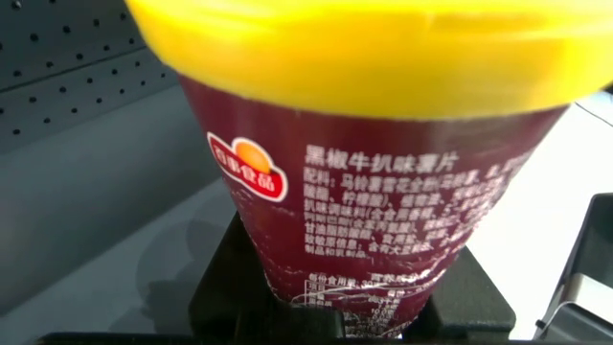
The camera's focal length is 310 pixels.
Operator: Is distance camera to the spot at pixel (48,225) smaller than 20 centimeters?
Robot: No
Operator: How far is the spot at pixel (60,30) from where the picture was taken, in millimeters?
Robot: 269 millimeters
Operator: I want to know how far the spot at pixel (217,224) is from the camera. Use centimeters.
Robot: 27.5 centimeters
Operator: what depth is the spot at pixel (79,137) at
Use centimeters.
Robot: 31.2 centimeters
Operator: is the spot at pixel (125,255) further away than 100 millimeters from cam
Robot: Yes
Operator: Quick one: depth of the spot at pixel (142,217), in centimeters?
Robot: 26.7 centimeters
